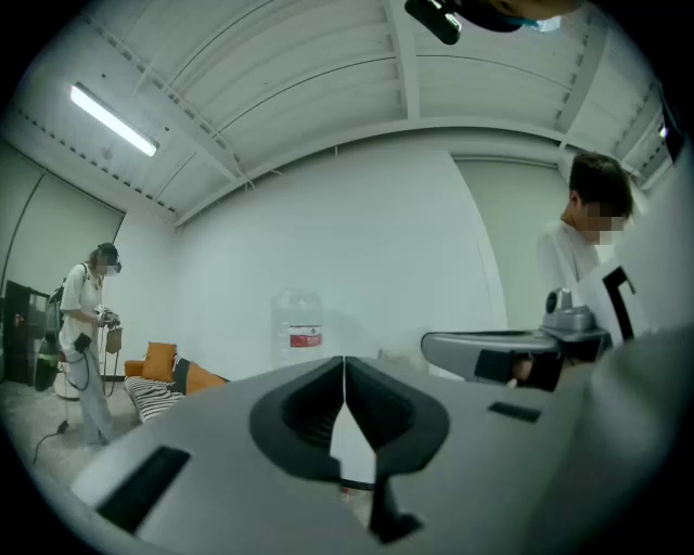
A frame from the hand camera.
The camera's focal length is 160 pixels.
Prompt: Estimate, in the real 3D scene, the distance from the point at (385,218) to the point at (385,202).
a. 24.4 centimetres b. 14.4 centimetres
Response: b

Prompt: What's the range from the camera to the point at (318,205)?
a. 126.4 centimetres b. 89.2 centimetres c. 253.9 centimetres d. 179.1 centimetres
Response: a

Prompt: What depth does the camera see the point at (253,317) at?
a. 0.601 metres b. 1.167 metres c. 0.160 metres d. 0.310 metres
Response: b

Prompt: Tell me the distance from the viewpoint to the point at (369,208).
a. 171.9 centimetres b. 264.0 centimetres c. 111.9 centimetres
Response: c

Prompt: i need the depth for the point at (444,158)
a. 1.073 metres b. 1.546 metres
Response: a

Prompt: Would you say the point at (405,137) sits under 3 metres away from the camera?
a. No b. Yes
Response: b

